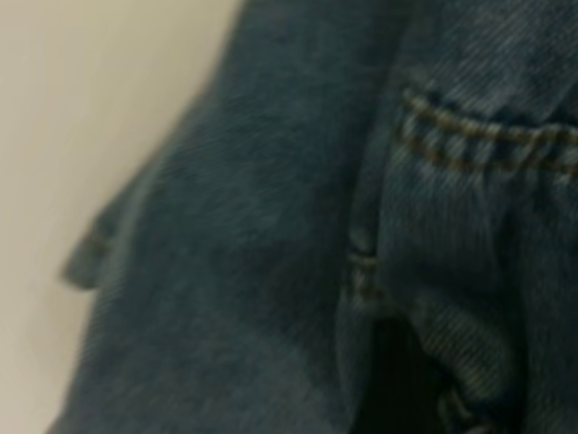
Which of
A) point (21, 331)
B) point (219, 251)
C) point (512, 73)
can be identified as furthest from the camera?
point (21, 331)

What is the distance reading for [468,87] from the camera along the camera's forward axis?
0.416 ft

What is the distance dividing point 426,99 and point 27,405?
15.4 cm

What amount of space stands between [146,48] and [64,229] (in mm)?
56

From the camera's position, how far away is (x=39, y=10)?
165mm

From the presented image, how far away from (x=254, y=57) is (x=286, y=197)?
3.2cm

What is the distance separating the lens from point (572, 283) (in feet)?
0.406

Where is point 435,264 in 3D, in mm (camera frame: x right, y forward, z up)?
(29, 130, -10)

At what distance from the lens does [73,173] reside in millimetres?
176

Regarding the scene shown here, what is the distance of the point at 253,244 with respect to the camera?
151 millimetres

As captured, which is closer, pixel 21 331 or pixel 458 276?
pixel 458 276

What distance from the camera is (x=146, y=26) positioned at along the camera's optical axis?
0.161 meters

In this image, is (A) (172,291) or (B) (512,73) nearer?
(B) (512,73)

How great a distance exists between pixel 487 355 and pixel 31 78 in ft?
0.426

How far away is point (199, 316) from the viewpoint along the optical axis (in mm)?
156

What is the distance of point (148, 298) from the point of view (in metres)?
0.158

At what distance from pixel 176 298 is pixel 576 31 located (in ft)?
0.339

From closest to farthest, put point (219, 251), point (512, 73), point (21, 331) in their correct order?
point (512, 73) → point (219, 251) → point (21, 331)

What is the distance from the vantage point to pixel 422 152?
12.9cm

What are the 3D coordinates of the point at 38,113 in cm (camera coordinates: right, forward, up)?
(-6.5, 17.3, 2.7)

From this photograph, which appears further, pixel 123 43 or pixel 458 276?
pixel 123 43

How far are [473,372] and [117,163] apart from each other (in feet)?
0.341

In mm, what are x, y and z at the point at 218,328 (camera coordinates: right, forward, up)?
(-17, 156, -27)
